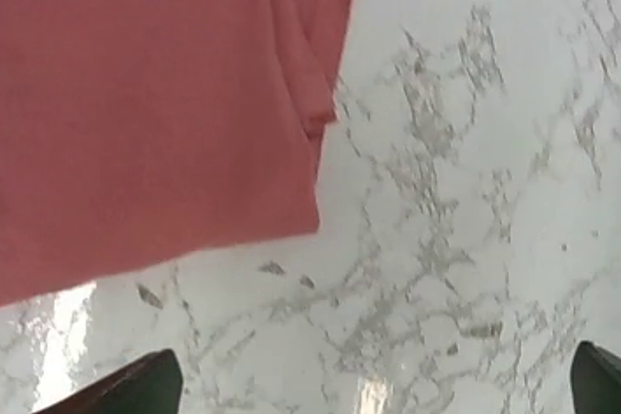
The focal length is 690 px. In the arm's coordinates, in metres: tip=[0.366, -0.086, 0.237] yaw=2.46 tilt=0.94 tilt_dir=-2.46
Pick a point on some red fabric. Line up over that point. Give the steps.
Red fabric: at (72, 60)
Going straight down, the gripper lands at: (259, 332)
Error right in the picture ≈ -0.089 m
Error up in the picture ≈ 0.125 m
Picture right, in the arm's axes = (cos(yaw), sin(yaw)) = (cos(2.46), sin(2.46)) = (-0.777, 0.630)
Picture up, in the arm's axes = (-sin(yaw), cos(yaw)) = (-0.630, -0.777)
Move = error right × picture right + error up × picture up = -0.089 × (-0.777, 0.630) + 0.125 × (-0.630, -0.777) = (-0.010, -0.153) m
Target = tip + move = (0.366, -0.086) + (-0.010, -0.153) = (0.356, -0.239) m
Length of the move = √((-0.010)² + (-0.153)²) = 0.153 m
Already lined up (within 0.02 m)? 0.153 ≥ 0.02, so no
